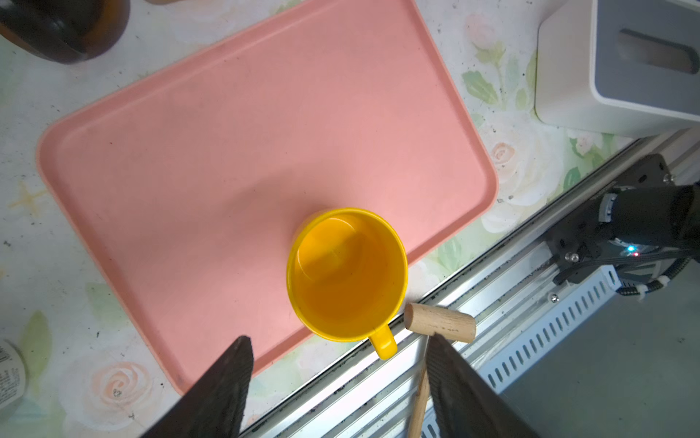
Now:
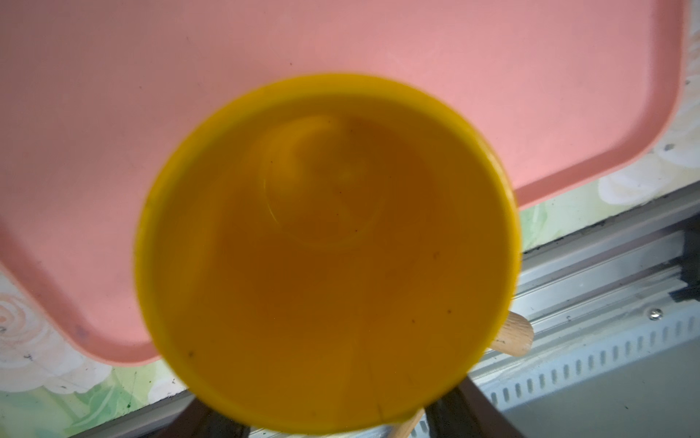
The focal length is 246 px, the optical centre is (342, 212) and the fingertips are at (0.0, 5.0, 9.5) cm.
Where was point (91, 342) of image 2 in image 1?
[185, 387]
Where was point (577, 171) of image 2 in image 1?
[464, 218]
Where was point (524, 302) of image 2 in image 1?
[470, 306]
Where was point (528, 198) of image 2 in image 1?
[443, 237]
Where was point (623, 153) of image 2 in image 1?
[484, 205]
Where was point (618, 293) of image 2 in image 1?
[527, 289]
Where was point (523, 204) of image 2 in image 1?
[441, 241]
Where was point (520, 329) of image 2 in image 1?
[465, 320]
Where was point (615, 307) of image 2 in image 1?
[528, 299]
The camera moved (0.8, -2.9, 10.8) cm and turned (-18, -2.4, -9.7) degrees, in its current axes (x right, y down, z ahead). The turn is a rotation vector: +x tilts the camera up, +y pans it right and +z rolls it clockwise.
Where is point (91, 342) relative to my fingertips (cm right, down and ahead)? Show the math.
In image 1: (185, 387)
Lens distortion: small
Without the rotation = (185, 387) rotated by (18, 2.4, 9.7) degrees = (201, 265)
Disparity in x = 201 - 91 = 110 px
Pixels from centre = 201 - 342 = -141 px
Depth = (focal length * move right - pixels from centre * move ahead) / disparity = (246 * 0.8 - (-141) * 10.8) / 110 = (196.8 - (-1522.8)) / 110 = 1719.6 / 110 = 15.6 cm
Right of the camera ≈ -16.0 cm
Down from the camera ≈ 7.8 cm
From the fingertips = (right, down, depth) - fingertips = (-16.0, 7.8, 15.6) - (0.0, 5.0, 9.5) = (-16.0, 2.8, 6.1) cm
Is that point where the fingertips would close? no
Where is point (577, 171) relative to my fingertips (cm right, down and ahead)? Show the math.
In image 1: (464, 218)
Lens distortion: small
Without the rotation = (464, 218) rotated by (18, 2.4, 9.7) degrees = (485, 161)
Disparity in x = 485 - 577 = -92 px
Pixels from centre = 485 - 342 = 143 px
Depth = (focal length * move right - pixels from centre * move ahead) / disparity = (246 * 0.8 - 143 * 10.8) / (-92) = (196.8 - 1544.4) / (-92) = -1347.6 / (-92) = 14.6 cm
Right of the camera = (x - centre x) * depth / focal length = (577 - 342) * 14.6 / 246 = 13.9 cm
Down from the camera = (y - centre y) * depth / focal length = (171 - 212) * 14.6 / 246 = -2.4 cm
From the fingertips = (right, down, depth) - fingertips = (13.9, -2.4, 14.6) - (0.0, 5.0, 9.5) = (13.9, -7.4, 5.1) cm
Is that point where the fingertips would close? no
